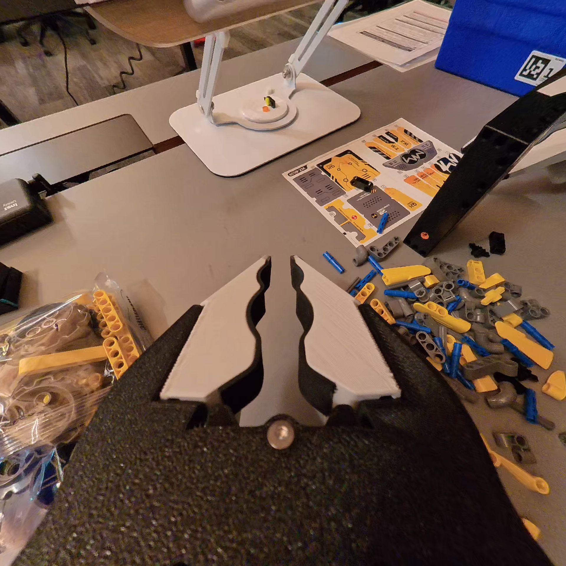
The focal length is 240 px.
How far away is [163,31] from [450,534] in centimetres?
25.0

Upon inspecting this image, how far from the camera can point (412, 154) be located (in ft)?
0.929

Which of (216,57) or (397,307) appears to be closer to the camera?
(397,307)

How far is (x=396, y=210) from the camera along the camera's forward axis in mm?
242

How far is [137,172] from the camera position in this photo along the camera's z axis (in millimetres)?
276

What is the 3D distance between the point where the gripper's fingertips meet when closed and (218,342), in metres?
0.084

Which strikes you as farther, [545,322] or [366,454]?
[545,322]

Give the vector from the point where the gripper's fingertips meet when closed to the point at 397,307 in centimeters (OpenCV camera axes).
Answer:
(9.0, 3.3, 3.4)

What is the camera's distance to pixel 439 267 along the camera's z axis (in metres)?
0.197

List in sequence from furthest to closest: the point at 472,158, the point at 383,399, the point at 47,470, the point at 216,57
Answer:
1. the point at 216,57
2. the point at 472,158
3. the point at 47,470
4. the point at 383,399

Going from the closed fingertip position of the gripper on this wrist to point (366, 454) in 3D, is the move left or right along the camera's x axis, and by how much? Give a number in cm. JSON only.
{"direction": "right", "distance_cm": 1.7}

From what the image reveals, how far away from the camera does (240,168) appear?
0.893 ft

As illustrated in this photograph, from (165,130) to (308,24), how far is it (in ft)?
10.078

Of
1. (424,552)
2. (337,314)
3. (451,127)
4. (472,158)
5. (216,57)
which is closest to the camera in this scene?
(424,552)

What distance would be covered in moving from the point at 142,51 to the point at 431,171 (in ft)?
9.948

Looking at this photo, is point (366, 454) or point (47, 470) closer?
point (366, 454)

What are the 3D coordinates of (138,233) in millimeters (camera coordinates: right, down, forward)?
(-143, -49, 234)

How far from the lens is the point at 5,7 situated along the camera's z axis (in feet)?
0.373

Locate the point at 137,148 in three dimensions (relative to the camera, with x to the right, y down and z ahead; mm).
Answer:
(-183, -169, 298)

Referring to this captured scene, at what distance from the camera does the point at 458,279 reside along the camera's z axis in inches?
7.43

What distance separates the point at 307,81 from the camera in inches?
14.25

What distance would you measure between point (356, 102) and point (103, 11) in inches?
12.21

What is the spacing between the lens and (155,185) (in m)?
0.266

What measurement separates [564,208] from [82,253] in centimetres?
47.2

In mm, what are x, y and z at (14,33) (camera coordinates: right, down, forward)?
(-2610, -2418, 2304)

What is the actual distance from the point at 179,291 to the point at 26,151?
0.305 meters

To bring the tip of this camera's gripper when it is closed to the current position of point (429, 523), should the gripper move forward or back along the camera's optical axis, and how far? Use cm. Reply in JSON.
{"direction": "back", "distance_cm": 11.2}
